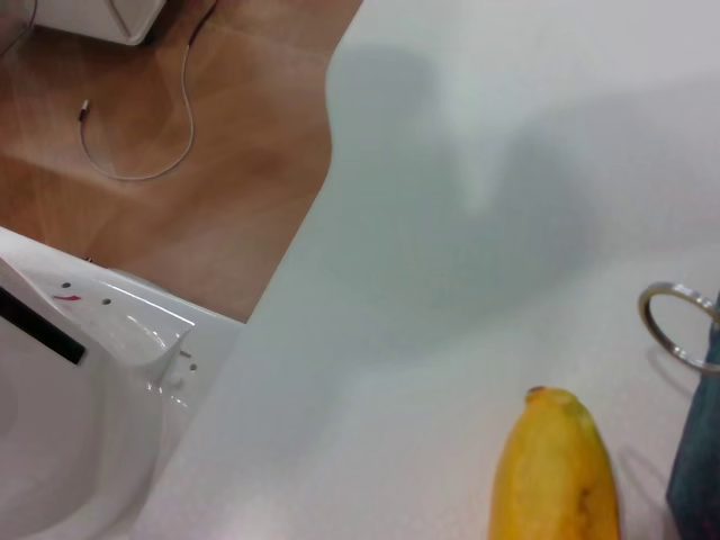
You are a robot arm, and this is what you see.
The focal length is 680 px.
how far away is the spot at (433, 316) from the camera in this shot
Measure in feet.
0.9 ft
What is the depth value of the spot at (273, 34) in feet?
4.9 ft
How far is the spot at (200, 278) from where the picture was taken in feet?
4.2 ft
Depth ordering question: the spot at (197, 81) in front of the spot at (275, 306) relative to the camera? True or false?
false
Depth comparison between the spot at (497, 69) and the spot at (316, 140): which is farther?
the spot at (316, 140)
